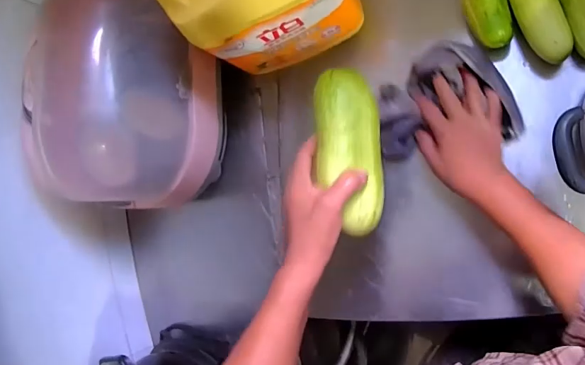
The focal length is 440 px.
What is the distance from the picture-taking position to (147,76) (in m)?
0.589

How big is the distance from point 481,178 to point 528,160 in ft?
0.357

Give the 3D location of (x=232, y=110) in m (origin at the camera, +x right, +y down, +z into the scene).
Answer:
(-0.100, -0.112, 0.696)

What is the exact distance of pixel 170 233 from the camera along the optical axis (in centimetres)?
76.7

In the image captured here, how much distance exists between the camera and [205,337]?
732mm

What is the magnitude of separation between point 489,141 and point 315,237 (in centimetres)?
24.1

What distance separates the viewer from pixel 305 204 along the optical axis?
1.439 ft

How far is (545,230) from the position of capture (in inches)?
15.40

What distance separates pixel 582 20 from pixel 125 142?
0.657 metres

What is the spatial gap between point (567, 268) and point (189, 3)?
0.481 m

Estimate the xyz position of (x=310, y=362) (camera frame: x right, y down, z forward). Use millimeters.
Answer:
(15, 309, 707)

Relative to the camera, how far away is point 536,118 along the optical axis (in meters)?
0.505

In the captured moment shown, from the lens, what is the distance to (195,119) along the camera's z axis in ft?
1.940

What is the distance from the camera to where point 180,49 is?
0.576 meters

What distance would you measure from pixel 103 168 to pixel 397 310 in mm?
480

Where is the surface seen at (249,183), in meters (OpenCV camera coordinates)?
(-0.068, 0.002, 0.683)

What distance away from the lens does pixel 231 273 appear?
0.719 meters
